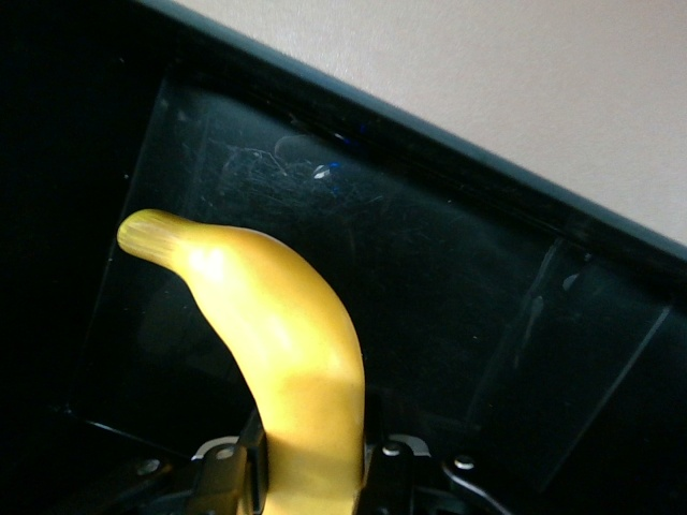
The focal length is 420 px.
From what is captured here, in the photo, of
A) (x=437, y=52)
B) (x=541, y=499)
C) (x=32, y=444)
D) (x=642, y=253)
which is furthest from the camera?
(x=32, y=444)

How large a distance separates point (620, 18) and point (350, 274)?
0.182 meters

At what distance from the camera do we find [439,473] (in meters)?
0.112

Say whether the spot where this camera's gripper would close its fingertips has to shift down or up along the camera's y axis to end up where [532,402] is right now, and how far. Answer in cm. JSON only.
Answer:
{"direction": "down", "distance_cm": 2.5}

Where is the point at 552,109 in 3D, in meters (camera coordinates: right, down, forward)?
(0.104, -0.077, 0.209)

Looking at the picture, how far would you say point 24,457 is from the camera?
22.9 centimetres

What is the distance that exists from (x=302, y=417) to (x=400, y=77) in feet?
0.544

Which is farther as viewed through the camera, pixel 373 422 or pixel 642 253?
pixel 642 253

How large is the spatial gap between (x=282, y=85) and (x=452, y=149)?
2.45 inches

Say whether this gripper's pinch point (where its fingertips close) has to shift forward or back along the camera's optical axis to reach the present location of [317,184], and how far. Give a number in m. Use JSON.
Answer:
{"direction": "forward", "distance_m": 0.055}

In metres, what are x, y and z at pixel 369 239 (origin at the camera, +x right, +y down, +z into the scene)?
(0.012, -0.012, 0.228)

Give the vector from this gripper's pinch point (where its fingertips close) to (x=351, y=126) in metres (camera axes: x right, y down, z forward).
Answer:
(0.012, -0.119, 0.008)

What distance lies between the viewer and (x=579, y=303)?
0.237m

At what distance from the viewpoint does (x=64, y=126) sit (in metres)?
0.168

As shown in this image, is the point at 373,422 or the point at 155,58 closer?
the point at 373,422

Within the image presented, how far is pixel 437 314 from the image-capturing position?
0.787 feet

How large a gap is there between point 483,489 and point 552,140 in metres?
0.181

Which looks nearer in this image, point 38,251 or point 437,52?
point 38,251

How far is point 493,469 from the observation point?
106 mm

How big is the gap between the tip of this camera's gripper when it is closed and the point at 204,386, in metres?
0.117

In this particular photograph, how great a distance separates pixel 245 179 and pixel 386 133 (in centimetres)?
9.5

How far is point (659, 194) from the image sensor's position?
0.723 feet

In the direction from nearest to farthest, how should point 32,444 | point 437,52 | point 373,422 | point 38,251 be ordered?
point 373,422 → point 38,251 → point 437,52 → point 32,444

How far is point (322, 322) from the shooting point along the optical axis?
0.125 metres

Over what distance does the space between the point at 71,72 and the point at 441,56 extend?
0.532 feet

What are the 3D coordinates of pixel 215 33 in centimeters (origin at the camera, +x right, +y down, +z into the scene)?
(-3.7, -6.3, 11.4)

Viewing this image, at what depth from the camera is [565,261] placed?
230mm
